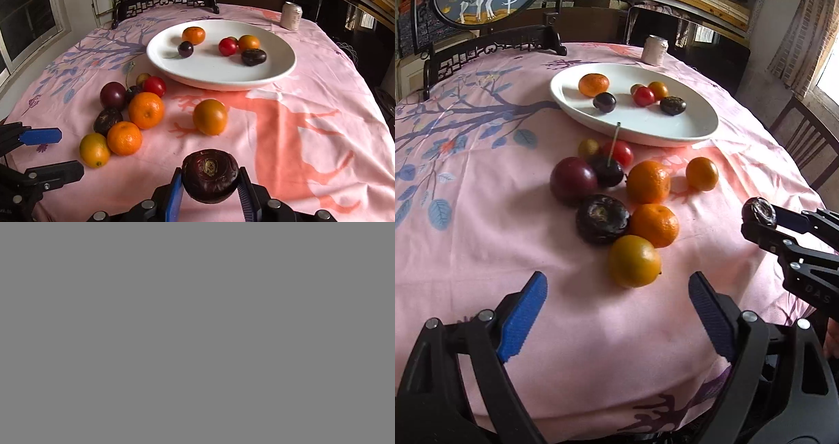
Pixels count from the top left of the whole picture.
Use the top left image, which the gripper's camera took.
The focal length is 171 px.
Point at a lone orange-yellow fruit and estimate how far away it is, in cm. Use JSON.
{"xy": [210, 117], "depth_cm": 16.6}
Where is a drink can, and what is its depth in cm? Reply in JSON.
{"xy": [291, 15], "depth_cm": 39.1}
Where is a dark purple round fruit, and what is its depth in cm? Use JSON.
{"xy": [210, 175], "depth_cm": 10.9}
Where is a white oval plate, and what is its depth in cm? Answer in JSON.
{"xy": [209, 67], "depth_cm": 25.5}
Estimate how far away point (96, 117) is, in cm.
19.8
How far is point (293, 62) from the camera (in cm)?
22.5
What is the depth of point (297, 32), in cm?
41.7
